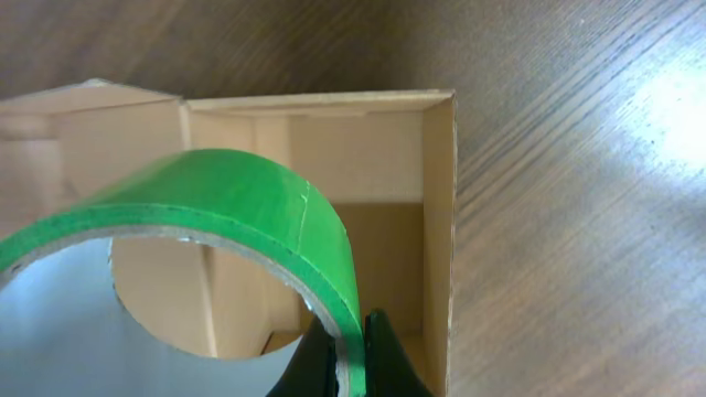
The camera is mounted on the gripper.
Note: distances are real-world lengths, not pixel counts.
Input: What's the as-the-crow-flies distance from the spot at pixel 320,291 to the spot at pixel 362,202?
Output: Straight line: 20.7 cm.
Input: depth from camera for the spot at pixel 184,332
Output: About 20.3 cm.
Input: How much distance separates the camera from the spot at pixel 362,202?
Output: It's about 28.1 cm away.
